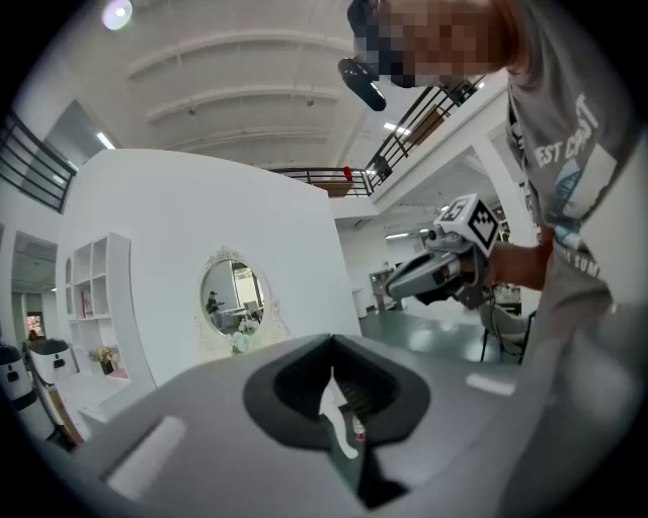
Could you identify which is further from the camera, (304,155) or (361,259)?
(304,155)

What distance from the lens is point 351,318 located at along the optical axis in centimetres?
127.7

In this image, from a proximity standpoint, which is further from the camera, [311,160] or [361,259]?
[311,160]

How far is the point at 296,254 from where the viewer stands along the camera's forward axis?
3.966 ft

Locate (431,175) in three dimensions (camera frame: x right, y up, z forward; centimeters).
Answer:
(180.5, 145.0, 211.6)

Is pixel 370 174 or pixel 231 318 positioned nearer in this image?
pixel 231 318

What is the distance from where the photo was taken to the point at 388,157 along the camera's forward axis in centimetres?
325.7

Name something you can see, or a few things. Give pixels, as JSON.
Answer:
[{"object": "oval mirror", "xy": [230, 297]}]

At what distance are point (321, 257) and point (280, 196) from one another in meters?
0.64

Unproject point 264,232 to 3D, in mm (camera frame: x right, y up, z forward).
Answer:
(-488, 221, 1155)

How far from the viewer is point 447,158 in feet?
5.69

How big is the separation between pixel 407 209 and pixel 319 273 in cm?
373.5

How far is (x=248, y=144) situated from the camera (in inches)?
175.55

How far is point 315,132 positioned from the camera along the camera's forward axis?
464.8 cm

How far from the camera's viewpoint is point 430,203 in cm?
385.5

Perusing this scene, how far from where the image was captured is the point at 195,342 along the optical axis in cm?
84.8

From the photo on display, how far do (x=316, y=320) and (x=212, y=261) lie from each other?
91.8 centimetres

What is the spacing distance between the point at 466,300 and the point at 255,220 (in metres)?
1.30
